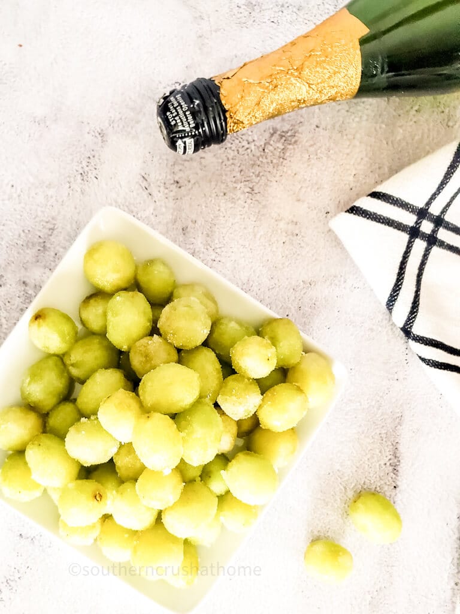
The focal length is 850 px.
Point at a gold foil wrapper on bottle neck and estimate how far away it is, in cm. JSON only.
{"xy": [296, 74], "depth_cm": 40.0}
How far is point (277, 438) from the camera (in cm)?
39.7
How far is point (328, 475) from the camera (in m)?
0.48
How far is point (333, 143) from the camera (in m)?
0.48
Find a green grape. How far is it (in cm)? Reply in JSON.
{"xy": [200, 432], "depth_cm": 36.3}
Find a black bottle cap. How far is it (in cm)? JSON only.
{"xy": [193, 117], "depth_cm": 38.2}
